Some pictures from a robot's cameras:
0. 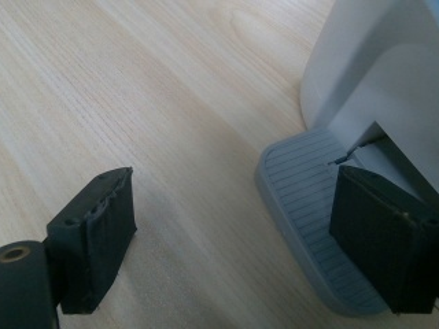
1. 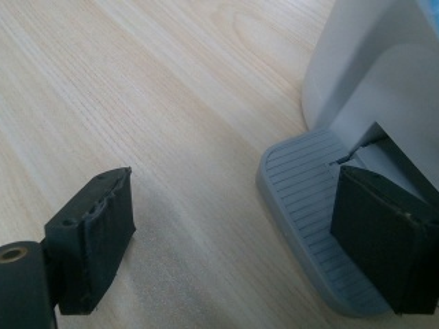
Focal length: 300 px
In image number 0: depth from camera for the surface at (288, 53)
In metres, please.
The surface at (288, 53) sits about 0.178 m away.

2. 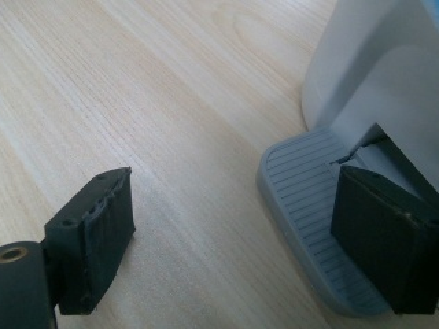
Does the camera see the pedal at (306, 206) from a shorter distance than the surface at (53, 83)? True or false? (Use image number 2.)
True.

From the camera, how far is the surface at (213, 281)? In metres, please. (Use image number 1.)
0.106 m or so.

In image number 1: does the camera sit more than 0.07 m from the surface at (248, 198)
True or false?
True.

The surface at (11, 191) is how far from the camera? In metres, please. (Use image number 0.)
I'd estimate 0.108 m.

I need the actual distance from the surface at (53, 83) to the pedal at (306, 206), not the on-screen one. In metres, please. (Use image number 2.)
Just about 0.129 m.

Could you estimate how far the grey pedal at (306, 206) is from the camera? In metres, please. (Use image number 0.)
It's 0.116 m away.

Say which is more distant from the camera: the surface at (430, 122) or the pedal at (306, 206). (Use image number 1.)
The pedal at (306, 206) is farther.

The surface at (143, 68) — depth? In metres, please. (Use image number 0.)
Maybe 0.151 m.

